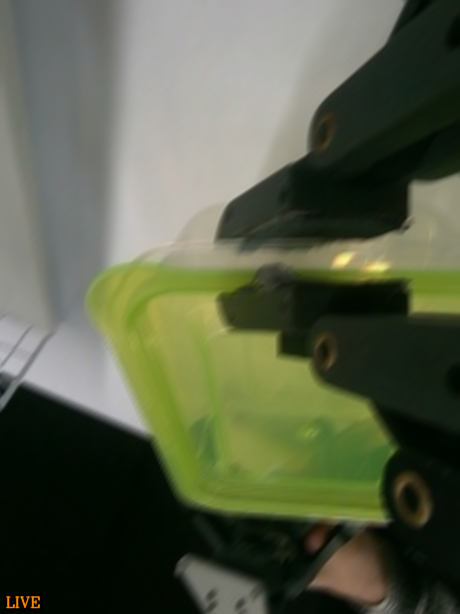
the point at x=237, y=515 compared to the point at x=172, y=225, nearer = point at x=172, y=225
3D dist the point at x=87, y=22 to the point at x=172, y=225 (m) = 0.095
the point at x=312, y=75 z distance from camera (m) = 0.149
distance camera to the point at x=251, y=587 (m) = 0.262
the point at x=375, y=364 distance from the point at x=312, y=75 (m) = 0.124
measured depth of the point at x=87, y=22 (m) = 0.158
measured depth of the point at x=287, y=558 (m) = 0.291
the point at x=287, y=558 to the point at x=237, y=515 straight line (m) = 0.045
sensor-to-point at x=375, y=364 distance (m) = 0.062
